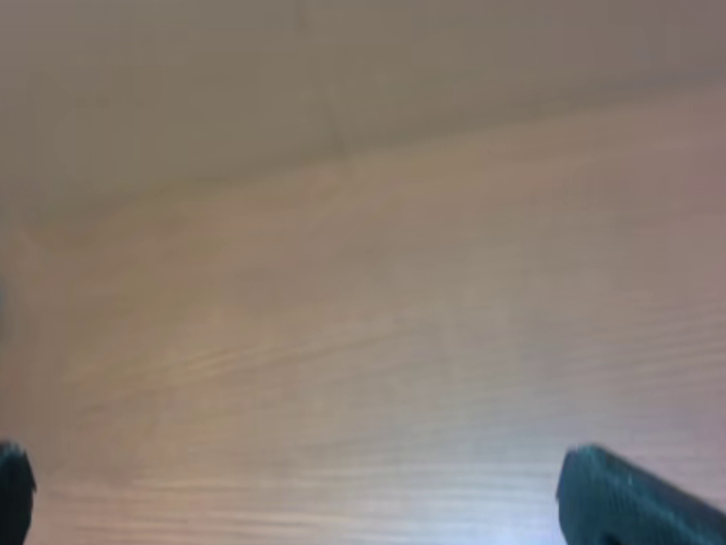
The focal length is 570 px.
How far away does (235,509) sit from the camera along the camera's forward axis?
40.4 centimetres

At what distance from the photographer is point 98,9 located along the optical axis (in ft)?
1.706

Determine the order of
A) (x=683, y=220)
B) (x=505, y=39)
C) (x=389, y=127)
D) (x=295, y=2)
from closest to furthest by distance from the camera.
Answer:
(x=683, y=220)
(x=295, y=2)
(x=505, y=39)
(x=389, y=127)

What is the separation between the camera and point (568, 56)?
0.600 m

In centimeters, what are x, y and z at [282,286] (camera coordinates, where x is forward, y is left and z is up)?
(53.8, 7.8, -1.3)

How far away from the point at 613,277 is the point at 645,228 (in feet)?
0.193

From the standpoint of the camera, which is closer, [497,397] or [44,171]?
[497,397]

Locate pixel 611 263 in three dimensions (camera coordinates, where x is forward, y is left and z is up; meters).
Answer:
(0.478, -0.197, 0.007)

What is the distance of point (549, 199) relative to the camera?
53.9cm

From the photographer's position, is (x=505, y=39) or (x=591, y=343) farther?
(x=505, y=39)

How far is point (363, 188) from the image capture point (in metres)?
0.607

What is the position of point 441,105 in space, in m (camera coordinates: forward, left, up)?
(0.636, -0.085, 0.185)

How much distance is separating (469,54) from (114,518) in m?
0.540

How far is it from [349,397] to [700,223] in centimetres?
31.6

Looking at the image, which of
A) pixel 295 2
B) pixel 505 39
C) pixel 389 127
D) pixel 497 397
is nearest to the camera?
pixel 497 397

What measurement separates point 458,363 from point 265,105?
358mm

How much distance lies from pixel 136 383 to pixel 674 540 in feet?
1.625

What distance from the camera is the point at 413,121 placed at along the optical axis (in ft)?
2.132

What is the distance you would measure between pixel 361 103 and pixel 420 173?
106 mm

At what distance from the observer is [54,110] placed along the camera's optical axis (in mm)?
601

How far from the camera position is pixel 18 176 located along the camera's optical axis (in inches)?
26.41

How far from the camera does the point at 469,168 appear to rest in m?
0.592

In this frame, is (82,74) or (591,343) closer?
(591,343)
